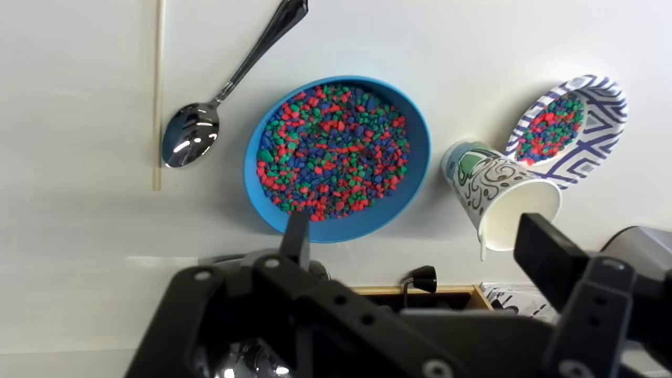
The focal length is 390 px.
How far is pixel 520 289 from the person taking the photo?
2.052ft

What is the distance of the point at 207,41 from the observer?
0.326 m

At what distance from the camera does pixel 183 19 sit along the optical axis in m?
0.312

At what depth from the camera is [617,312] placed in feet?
0.286

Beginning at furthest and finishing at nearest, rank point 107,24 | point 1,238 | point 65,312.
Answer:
1. point 65,312
2. point 1,238
3. point 107,24

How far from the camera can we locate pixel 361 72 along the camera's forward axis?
371mm

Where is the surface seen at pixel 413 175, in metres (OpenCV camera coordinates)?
(0.076, -0.015, 0.390)

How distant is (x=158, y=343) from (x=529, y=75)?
43.8cm

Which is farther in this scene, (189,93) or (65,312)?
(65,312)

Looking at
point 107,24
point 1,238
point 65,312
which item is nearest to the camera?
point 107,24

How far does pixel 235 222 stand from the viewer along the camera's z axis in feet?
1.444

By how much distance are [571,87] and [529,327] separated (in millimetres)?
400

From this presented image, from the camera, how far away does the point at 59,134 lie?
343 millimetres

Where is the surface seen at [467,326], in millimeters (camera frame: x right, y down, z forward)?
(31, 32, 92)

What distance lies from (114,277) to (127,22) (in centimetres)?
28.4

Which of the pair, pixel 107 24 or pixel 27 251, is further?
pixel 27 251

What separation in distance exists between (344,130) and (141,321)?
356mm

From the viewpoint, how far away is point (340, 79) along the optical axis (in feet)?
0.978

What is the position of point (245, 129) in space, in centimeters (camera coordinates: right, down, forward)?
(-9.1, -6.0, 37.9)

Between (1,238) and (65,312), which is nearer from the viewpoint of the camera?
(1,238)

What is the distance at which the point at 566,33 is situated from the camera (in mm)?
394

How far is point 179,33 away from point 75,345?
0.413 meters

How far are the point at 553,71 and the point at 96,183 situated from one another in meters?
0.484
